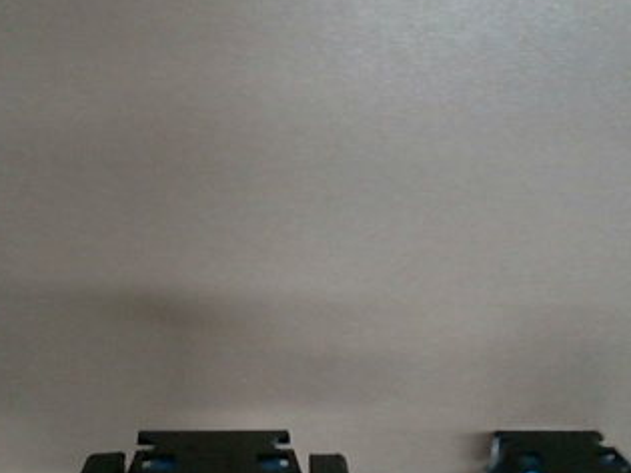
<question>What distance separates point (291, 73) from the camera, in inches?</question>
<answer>7.3 in.</answer>
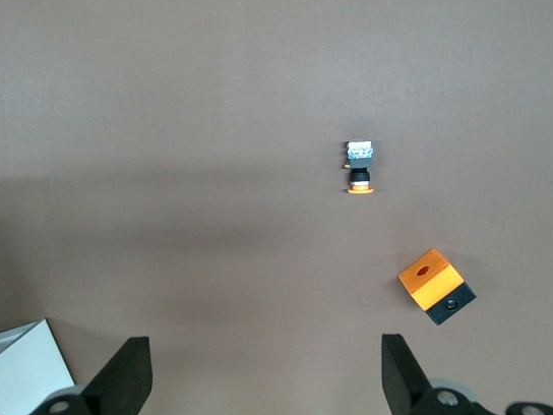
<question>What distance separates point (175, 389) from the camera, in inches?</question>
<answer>27.2 in.</answer>
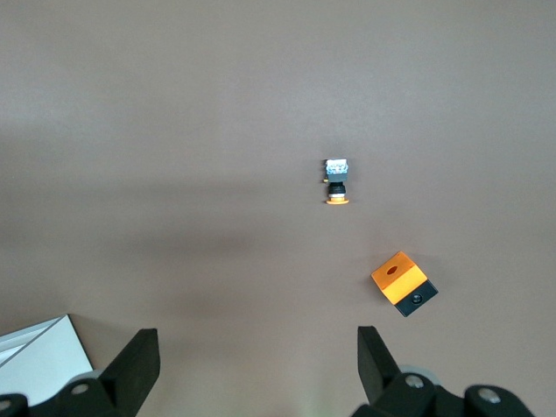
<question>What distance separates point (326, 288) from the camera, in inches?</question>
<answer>24.9 in.</answer>
